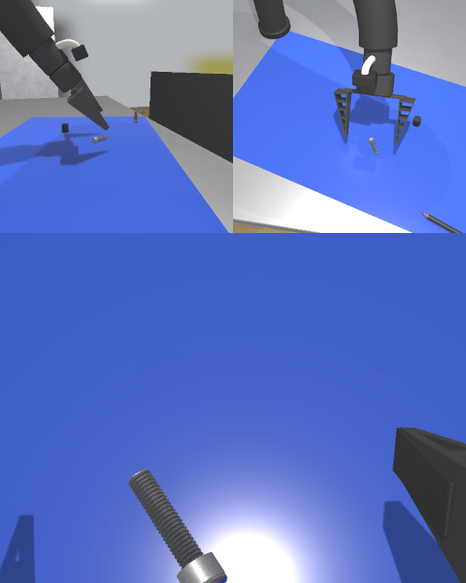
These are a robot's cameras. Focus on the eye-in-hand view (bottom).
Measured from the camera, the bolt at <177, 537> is 17.5 cm away.
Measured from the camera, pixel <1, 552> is 18.7 cm away.
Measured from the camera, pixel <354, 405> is 19.6 cm away.
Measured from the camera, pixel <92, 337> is 21.4 cm away.
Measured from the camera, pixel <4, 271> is 22.8 cm away.
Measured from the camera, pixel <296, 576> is 17.8 cm away.
